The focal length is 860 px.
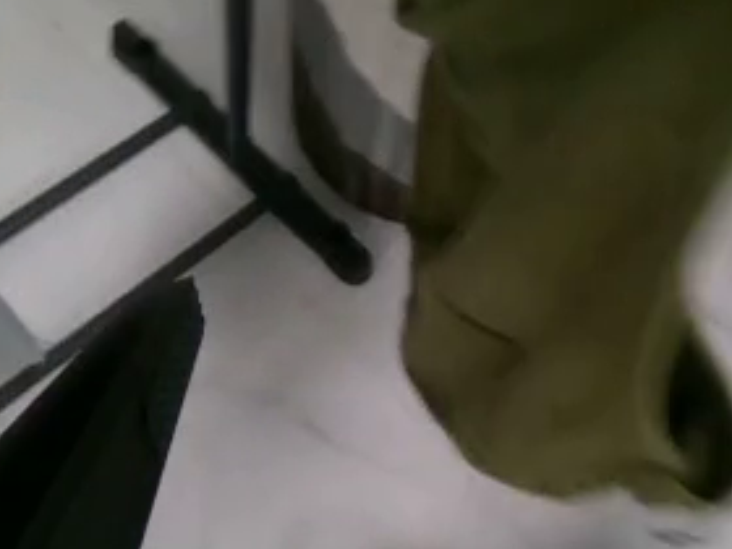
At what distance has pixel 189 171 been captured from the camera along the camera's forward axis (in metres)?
0.974

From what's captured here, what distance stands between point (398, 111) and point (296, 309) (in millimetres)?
311

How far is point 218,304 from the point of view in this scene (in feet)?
2.996

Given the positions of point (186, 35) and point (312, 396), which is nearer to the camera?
point (312, 396)

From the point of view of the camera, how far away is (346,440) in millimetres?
874

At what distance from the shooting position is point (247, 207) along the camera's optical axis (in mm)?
965

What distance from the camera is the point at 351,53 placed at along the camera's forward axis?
26.98 inches

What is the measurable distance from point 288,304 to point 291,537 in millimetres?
245

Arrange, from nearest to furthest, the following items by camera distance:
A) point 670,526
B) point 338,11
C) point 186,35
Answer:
point 338,11
point 670,526
point 186,35

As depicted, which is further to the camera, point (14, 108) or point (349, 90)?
point (14, 108)

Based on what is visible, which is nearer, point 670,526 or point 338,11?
point 338,11

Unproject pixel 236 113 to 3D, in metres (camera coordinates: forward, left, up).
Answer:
(0.897, 0.129, 0.163)

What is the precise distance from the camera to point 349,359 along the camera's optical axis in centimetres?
91.1

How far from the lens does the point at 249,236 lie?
37.49 inches

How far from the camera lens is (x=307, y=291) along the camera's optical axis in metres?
0.936

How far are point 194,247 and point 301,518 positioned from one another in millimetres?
311

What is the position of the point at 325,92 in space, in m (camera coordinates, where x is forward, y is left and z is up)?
(0.823, 0.036, 0.171)

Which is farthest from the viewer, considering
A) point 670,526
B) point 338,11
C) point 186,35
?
point 186,35

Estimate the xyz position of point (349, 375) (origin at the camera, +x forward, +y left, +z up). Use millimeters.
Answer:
(903, 16, -107)

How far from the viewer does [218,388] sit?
88.0 cm

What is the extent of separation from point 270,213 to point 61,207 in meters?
0.216

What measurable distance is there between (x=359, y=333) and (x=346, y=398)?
2.93 inches

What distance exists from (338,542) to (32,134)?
1.788ft
